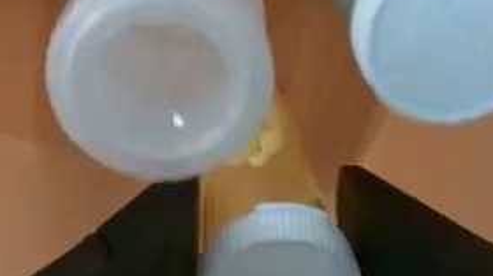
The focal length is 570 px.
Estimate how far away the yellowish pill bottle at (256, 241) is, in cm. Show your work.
True size ≈ 2.1 cm
Opposite edges: (200, 267), (325, 211)
Size in the image = sqrt((325 - 200)^2 + (267 - 211)^2) = 137 px
Distance from the camera = focal length * true size / size in the image = 570 * 2.1 / 137 = 8.7 cm
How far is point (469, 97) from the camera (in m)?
0.088
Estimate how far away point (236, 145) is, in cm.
8.9
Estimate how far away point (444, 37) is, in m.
0.083
